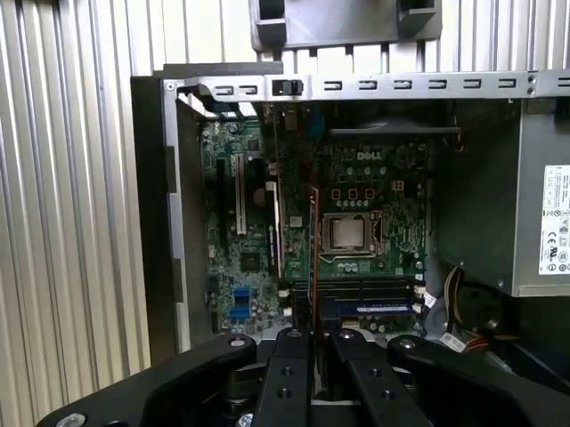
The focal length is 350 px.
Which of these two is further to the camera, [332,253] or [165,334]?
[332,253]

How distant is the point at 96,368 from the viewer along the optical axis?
42.6cm

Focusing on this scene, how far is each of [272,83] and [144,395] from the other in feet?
0.625

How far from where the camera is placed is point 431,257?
406 mm

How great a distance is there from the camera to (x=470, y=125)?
0.303 metres

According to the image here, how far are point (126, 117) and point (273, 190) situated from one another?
0.201m

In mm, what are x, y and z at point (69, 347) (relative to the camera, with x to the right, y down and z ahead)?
(-262, 158, 423)

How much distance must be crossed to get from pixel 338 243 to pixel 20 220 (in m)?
0.370

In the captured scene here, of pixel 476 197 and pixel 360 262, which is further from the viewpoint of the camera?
pixel 360 262

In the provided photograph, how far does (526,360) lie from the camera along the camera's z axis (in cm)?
33.7

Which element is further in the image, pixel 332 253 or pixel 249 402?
pixel 332 253

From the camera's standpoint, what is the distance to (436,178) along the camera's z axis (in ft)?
1.265

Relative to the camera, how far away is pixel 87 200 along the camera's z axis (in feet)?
1.312

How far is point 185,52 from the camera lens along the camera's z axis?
1.249ft

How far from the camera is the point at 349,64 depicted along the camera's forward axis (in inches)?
15.07

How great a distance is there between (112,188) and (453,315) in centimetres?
41.8

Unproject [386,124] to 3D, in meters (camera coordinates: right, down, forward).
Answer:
(0.069, -0.064, 0.240)

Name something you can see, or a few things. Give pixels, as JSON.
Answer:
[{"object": "stick", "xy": [313, 258]}]
